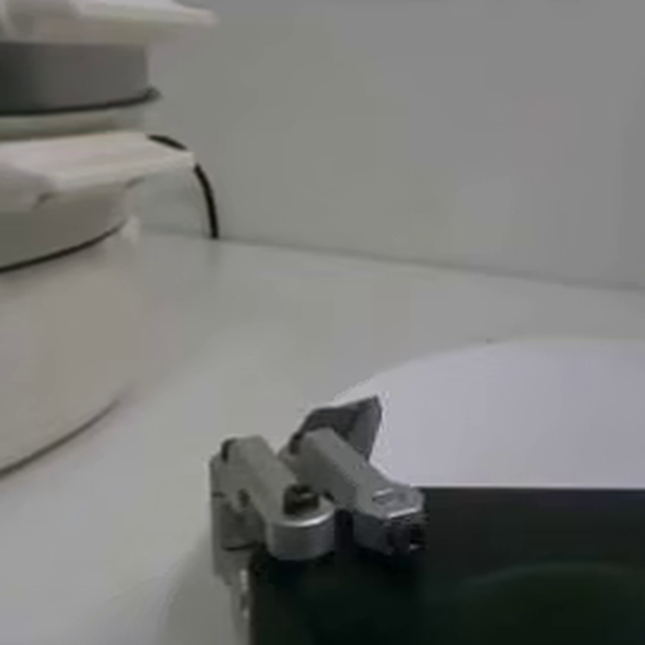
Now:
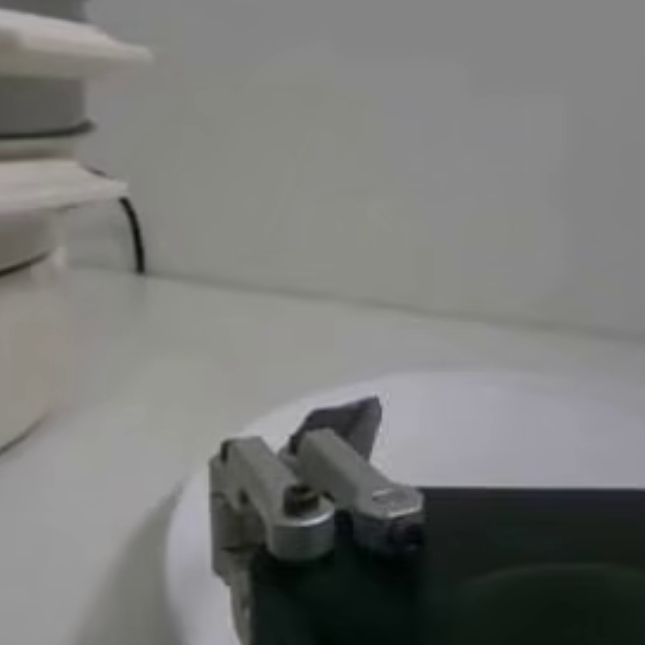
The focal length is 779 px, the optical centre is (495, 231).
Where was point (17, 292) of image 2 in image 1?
[90, 268]
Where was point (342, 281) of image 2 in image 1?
[414, 243]
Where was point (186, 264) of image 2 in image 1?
[259, 227]
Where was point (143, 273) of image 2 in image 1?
[217, 239]
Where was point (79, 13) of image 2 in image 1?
out of view
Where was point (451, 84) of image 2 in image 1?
[522, 36]
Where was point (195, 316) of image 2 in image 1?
[269, 282]
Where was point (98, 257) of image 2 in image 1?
[172, 222]
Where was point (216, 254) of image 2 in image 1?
[288, 218]
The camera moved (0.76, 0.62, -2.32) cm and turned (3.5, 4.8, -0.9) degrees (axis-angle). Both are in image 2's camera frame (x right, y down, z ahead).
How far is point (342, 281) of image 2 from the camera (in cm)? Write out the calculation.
In image 1: (414, 243)
Lens distortion: small
Without the rotation = (414, 243) rotated by (-3.5, -4.8, 0.9) degrees = (346, 289)
Disparity in y = 289 - 281 = 8 px, too small to triangulate
Estimated depth: about 67.4 cm
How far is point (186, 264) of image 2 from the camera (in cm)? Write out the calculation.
In image 1: (259, 227)
Lens distortion: small
Without the rotation = (259, 227) rotated by (-3.5, -4.8, 0.9) degrees = (185, 271)
Disparity in y = 271 - 264 = 7 px, too small to triangulate
Estimated depth: about 68.1 cm
